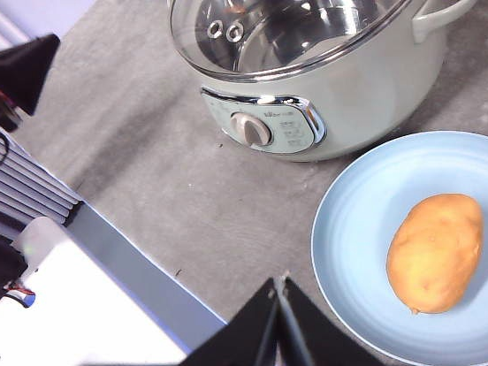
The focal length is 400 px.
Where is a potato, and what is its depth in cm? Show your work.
Location: (434, 252)
Edge pixels: (408, 306), (464, 195)
Size in pixels = sqrt((464 - 408)^2 + (306 - 195)^2) = 124 px
True size ≈ 9.2 cm
Distance from the camera = focal length * true size / size in pixels = 400 * 9.2 / 124 = 29.7 cm
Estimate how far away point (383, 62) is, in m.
0.309
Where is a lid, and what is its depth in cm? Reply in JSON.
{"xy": [246, 40], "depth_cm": 43.4}
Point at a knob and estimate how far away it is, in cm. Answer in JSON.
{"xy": [251, 130], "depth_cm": 34.8}
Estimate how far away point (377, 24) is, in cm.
28.6
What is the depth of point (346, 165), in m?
0.404
